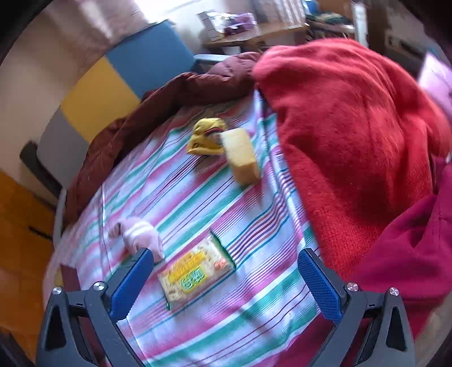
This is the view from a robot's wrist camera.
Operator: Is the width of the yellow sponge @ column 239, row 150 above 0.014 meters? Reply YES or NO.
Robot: YES
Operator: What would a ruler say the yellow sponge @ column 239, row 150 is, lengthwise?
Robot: 7.7 centimeters
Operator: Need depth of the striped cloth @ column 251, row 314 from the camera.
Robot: 15.6 centimeters
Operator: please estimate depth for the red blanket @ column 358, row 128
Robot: 14.1 centimeters
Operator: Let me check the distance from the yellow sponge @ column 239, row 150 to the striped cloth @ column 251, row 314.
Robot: 18.7 centimeters
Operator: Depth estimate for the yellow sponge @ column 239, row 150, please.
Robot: 20.1 centimeters
